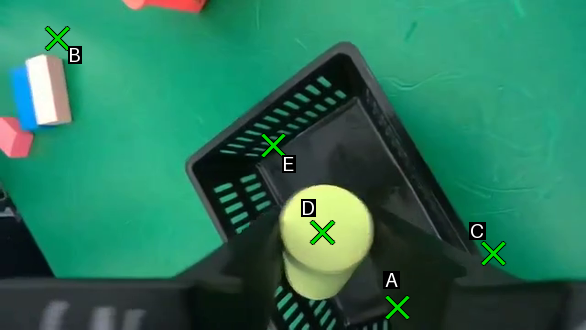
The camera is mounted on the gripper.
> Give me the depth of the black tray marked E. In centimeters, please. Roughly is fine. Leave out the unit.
19
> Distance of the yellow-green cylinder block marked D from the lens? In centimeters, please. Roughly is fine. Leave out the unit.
9
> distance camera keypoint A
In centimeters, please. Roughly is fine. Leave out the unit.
8
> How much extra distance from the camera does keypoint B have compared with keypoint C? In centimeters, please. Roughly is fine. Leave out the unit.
12
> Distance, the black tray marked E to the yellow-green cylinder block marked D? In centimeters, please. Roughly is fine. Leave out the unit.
11
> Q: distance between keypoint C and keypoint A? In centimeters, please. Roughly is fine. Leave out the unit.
11
